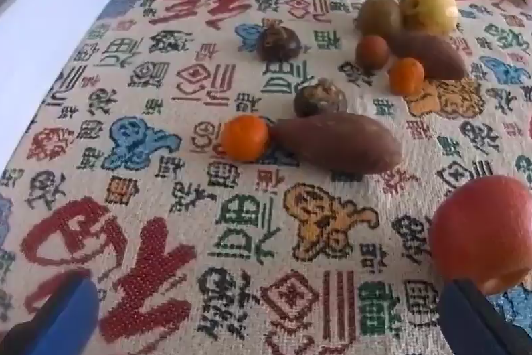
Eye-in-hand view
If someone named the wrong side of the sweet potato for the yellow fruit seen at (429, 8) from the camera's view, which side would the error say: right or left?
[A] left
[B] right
A
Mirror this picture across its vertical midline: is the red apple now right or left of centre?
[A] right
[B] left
B
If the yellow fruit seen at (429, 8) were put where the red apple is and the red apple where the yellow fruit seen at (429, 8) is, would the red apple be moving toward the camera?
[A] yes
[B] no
B
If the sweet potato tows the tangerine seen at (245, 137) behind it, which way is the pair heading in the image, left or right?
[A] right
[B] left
A
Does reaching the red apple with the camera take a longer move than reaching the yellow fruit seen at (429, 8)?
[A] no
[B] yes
A
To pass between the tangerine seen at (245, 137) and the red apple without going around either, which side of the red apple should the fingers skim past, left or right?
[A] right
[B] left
B
